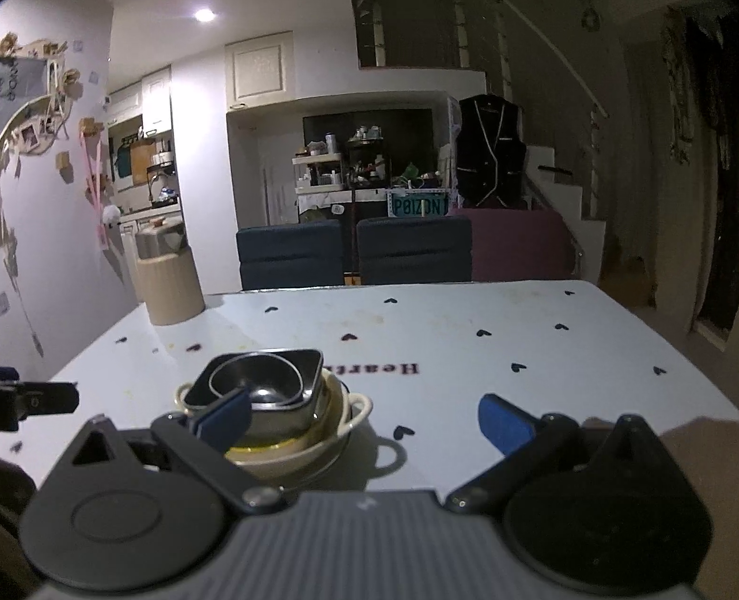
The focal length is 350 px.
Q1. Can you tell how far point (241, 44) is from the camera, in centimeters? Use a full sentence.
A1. The z-distance from the camera to point (241, 44) is 178.6 centimeters.

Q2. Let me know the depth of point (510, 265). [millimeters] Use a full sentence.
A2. The distance from the camera to point (510, 265) is 2070 millimeters.

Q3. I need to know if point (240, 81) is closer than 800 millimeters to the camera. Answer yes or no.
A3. No

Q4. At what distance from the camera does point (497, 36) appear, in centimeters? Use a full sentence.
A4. Point (497, 36) appears at a camera distance of 171.4 centimeters.

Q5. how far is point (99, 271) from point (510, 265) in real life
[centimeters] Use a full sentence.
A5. From point (510, 265) to point (99, 271) it is 217.7 centimeters.

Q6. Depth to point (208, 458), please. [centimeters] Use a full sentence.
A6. The z-distance from the camera to point (208, 458) is 6.5 centimeters.

